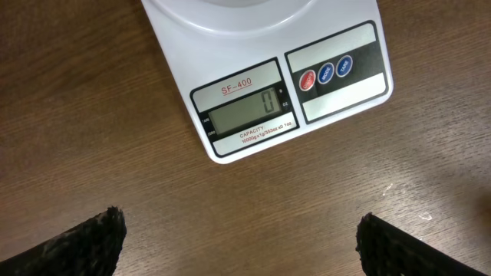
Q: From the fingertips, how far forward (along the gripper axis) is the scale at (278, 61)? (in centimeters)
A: 11.4 centimeters
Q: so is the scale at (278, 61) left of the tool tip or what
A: No
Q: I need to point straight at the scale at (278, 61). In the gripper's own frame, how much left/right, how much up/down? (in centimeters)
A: 2.4 centimeters right, then 4.3 centimeters up
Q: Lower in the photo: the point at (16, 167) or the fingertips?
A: The fingertips
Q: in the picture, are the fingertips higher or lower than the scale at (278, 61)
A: Lower
